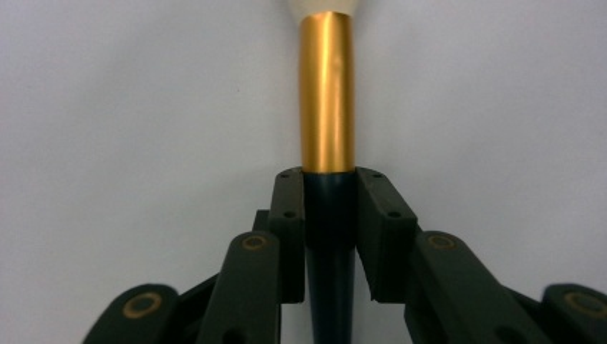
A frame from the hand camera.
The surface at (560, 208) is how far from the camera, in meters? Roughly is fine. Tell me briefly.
Looks like 0.12 m.

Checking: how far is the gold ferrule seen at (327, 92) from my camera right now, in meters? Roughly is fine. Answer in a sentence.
It's 0.08 m away.

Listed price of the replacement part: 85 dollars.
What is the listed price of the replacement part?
The listed price of the replacement part is 85 dollars.

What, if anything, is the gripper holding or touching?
The gripper is holding what appears to be a brush.

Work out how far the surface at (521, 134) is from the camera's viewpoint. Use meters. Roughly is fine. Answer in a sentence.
Its depth is about 0.11 m.

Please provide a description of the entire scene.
A black two-jawed gripper appears in the lower part of the image, closed around a slender object with a black handle and a gold-coloured metallic section. A pale tip is partly visible at the top edge. The background is a plain, light grey surface.

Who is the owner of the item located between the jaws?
The photo cannot show that.

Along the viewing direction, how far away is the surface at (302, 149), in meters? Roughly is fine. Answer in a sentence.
It's about 0.09 m away.

